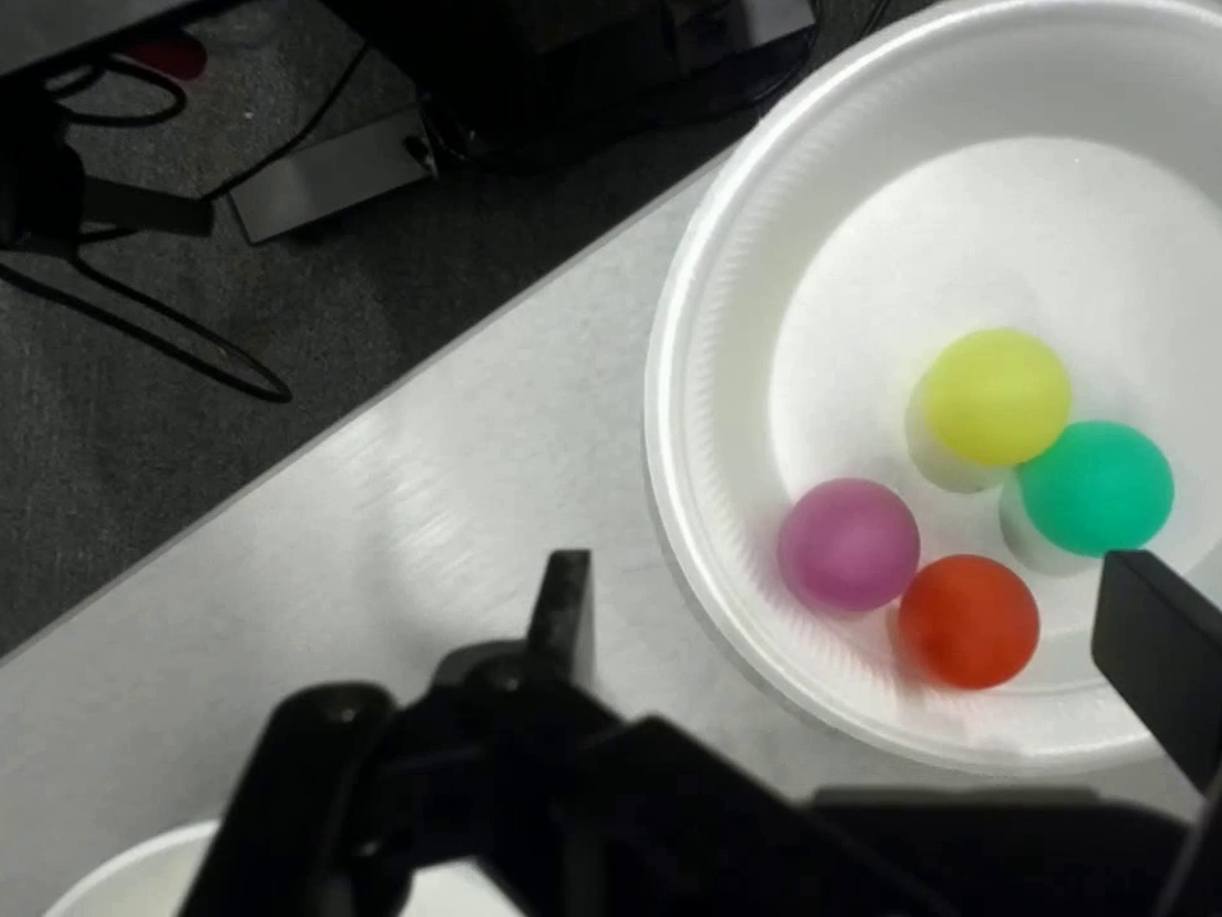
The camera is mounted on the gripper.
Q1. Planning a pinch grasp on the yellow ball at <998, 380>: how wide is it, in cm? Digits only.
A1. 4

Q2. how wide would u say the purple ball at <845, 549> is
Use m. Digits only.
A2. 0.04

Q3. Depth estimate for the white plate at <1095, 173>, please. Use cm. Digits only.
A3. 27

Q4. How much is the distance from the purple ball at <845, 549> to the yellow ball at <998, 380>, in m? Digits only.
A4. 0.06

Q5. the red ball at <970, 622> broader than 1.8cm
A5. Yes.

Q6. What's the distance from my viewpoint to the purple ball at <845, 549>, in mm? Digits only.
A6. 257

